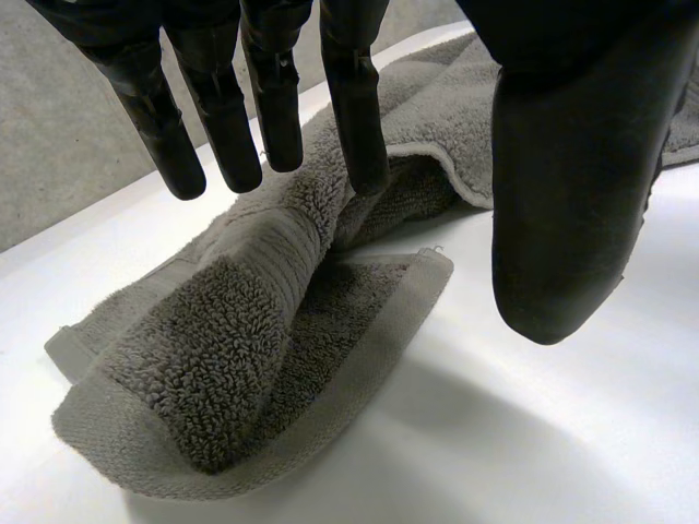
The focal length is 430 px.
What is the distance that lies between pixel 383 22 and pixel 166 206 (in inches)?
25.80

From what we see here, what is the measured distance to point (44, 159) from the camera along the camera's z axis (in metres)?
0.600

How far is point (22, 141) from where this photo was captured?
1.905 feet

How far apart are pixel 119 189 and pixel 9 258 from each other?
177mm

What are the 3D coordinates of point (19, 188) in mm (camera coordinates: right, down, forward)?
(-461, -108, 590)

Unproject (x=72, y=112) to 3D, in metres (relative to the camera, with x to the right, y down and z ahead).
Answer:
(-0.397, -0.218, 0.607)

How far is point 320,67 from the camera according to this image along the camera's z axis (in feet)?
2.707

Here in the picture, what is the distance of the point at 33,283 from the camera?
441mm

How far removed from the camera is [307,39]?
79.6cm

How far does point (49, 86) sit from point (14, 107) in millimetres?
52

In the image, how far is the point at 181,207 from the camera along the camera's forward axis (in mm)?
483

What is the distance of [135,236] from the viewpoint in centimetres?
45.6

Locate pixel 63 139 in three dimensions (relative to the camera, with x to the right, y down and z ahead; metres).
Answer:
(-0.410, -0.181, 0.608)

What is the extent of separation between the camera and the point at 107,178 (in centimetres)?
65.4

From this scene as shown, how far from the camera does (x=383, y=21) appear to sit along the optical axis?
0.893 metres

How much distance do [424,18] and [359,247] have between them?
0.879 m
